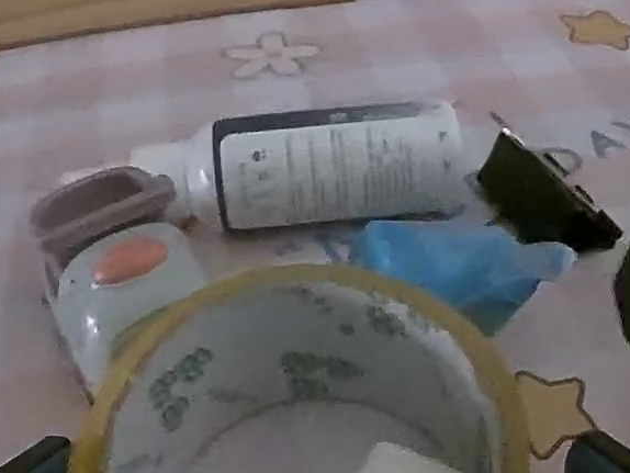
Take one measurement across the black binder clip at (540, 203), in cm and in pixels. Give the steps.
True size: about 4.2 cm
Edge pixels: (489, 152), (589, 252)
Size in pixels = sqrt((589 - 489)^2 + (252 - 152)^2) = 141 px
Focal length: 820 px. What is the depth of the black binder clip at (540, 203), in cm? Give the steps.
Distance = focal length * true size / size in pixels = 820 * 4.2 / 141 = 24.4 cm
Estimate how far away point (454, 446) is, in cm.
15.9
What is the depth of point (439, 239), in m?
0.197
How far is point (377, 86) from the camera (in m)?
0.300
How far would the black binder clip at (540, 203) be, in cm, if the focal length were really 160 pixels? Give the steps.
Distance = focal length * true size / size in pixels = 160 * 4.2 / 141 = 4.8 cm
